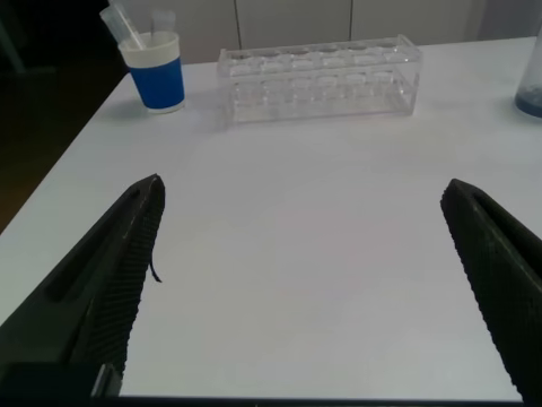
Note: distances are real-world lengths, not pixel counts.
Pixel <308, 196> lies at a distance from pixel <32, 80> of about 3248 mm.
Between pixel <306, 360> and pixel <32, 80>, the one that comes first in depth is pixel <306, 360>.
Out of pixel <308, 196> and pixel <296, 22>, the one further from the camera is pixel <296, 22>.
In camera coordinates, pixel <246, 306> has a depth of 265 mm.
